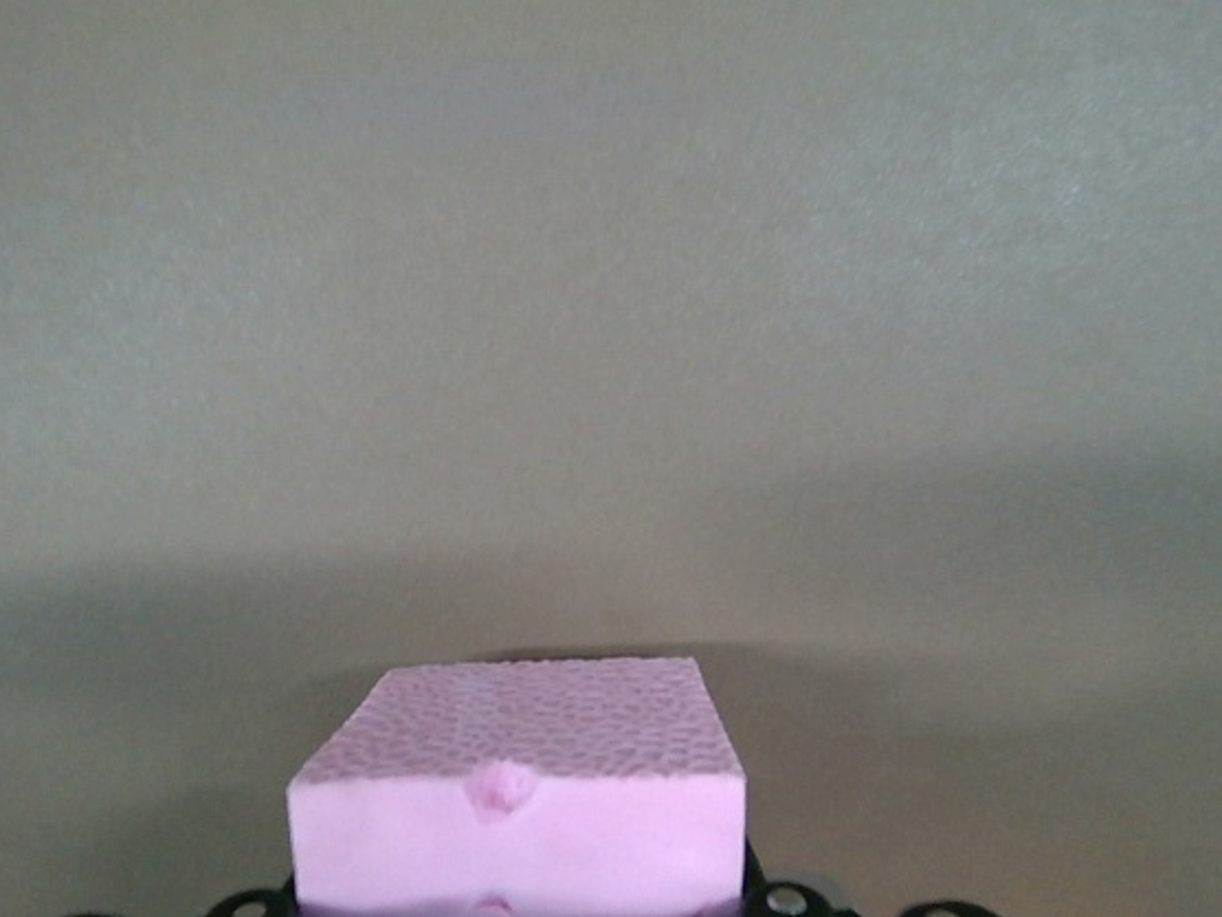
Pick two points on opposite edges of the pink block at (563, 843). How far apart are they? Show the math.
Real span ≈ 5.9 cm
Opposite edges: (295, 853), (743, 837)
Span in the image = √((743 - 295)² + (853 - 837)²) = 448 px
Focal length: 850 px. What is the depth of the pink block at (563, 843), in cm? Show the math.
Depth = focal length · real span / span in the image = 850 · 5.9 / 448 = 11.2 cm
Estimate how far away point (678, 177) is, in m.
0.178
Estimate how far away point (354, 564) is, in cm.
19.0
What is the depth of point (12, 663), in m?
0.194
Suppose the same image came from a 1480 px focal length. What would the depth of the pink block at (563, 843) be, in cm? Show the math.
Depth = focal length · real span / span in the image = 1480 · 5.9 / 448 = 19.5 cm
